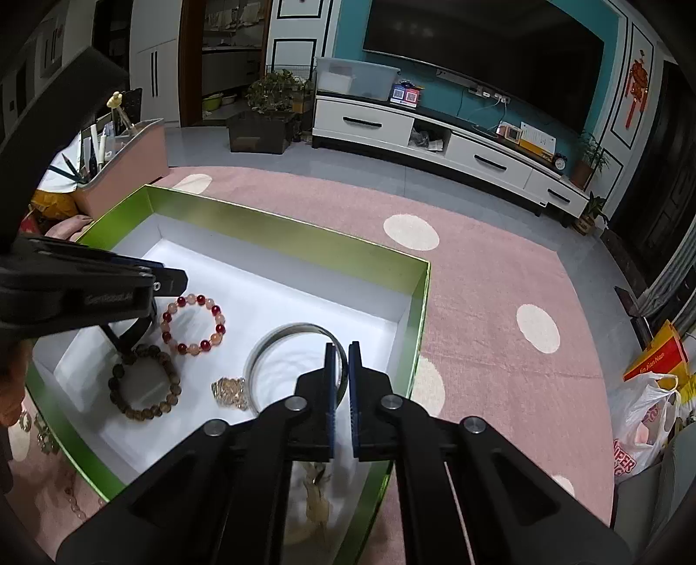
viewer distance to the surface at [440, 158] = 1460 mm
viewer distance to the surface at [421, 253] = 296 mm
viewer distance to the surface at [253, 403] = 161 mm
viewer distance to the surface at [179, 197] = 197 mm
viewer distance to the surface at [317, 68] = 1200 mm
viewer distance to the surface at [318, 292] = 223 mm
